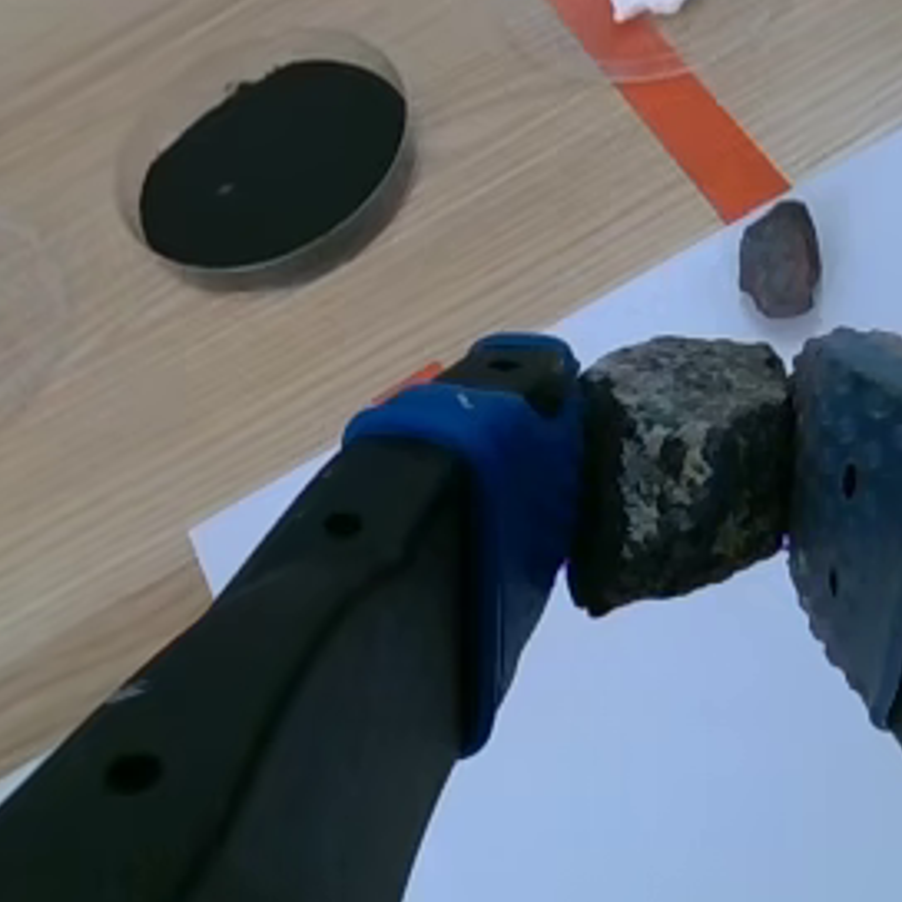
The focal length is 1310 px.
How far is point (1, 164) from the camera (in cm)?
40.9
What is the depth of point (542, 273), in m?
0.345
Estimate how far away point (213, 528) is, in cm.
32.6
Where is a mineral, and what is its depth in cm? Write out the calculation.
Location: (684, 489)
Edges: (675, 594), (693, 339)
Apparent span = √((693 − 675)² + (594 − 339)²) = 256 px
Real span ≈ 2.9 cm
Distance = focal length × real span ÷ apparent span = 1310 × 2.9 ÷ 256 = 14.8 cm
